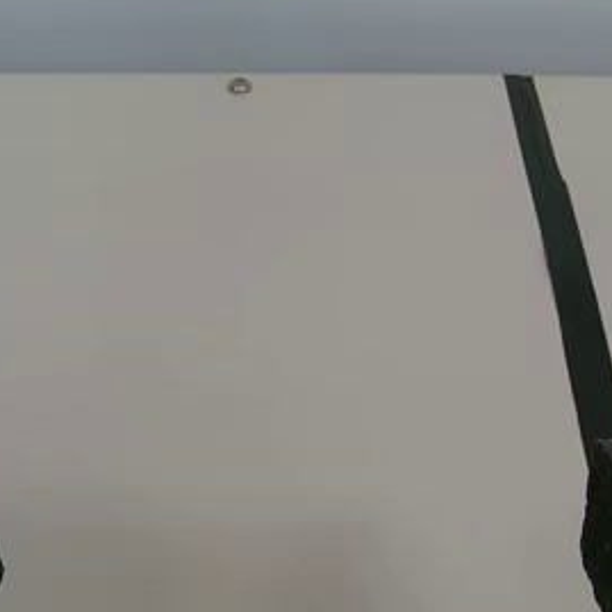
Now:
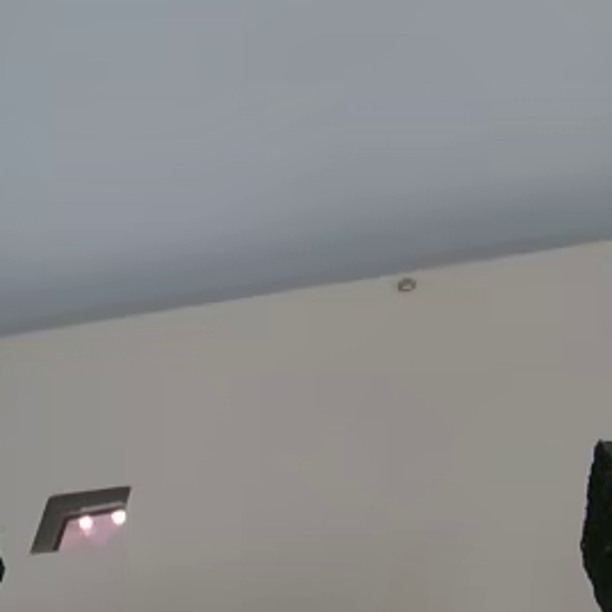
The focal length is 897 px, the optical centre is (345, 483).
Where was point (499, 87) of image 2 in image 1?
out of view
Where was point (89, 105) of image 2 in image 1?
out of view
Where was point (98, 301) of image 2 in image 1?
out of view
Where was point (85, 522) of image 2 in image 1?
out of view
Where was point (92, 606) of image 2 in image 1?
out of view
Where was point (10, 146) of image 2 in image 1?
out of view
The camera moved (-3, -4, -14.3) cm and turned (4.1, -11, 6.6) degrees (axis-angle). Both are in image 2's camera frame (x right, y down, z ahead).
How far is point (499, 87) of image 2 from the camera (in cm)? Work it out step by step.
Same point in image 1: out of view, so can't triangulate
Depth ~ 65.4 cm
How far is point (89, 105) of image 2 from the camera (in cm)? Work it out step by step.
Same point in image 1: out of view, so can't triangulate
Depth ~ 67.6 cm
